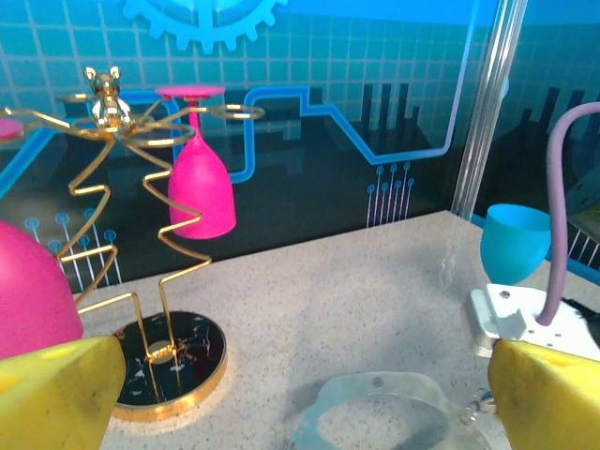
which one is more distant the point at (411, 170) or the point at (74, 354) the point at (411, 170)
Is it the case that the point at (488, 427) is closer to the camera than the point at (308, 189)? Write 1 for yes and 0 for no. 1
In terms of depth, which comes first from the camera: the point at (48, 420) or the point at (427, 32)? the point at (48, 420)
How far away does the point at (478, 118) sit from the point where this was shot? 31.8 inches
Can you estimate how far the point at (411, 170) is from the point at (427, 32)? 10.7 inches
